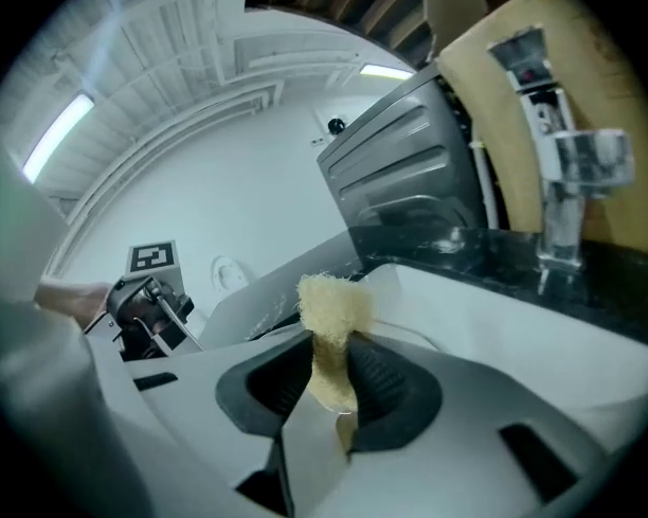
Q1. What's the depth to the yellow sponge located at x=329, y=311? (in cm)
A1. approx. 9.9 centimeters

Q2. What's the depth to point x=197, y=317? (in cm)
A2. approx. 188.1 centimeters

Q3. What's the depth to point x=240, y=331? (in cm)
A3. approx. 22.7 centimeters

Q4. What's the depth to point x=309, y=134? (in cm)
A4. approx. 190.5 centimeters

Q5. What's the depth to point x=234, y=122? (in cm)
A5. approx. 158.1 centimeters

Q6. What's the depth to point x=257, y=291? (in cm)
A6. approx. 36.5 centimeters

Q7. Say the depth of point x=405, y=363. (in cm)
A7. approx. 6.1 centimeters

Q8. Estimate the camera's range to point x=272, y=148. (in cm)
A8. approx. 182.2 centimeters

